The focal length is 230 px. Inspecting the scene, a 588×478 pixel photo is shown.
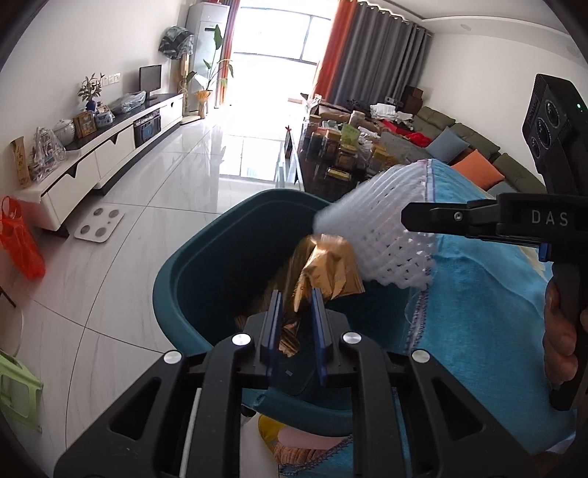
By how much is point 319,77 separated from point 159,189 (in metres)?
2.857

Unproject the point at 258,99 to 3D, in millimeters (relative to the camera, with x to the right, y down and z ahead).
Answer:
(-647, -2353, 3296)

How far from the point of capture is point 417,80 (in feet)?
8.826

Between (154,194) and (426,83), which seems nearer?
(154,194)

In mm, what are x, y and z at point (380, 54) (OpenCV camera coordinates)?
(1297, -2848, 2470)

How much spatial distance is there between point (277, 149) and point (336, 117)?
665 millimetres

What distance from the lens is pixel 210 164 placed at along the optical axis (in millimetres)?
1642

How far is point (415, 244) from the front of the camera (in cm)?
14.1

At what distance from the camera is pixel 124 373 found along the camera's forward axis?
503 mm

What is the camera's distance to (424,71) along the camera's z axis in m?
2.508

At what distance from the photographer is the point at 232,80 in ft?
9.014

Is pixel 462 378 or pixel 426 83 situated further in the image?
pixel 426 83

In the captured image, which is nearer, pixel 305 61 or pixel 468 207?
pixel 468 207

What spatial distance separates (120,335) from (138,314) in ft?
0.390

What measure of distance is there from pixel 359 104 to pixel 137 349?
3.235 metres

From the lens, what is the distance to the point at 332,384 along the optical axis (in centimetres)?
6.2

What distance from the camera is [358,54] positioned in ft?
8.203

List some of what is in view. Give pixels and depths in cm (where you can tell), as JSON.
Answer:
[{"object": "blue-clothed table", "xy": [488, 294]}, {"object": "gold foil wrapper", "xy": [330, 268], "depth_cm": 12.9}, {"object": "round dark-teal plastic bin", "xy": [191, 265], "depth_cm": 15.6}]
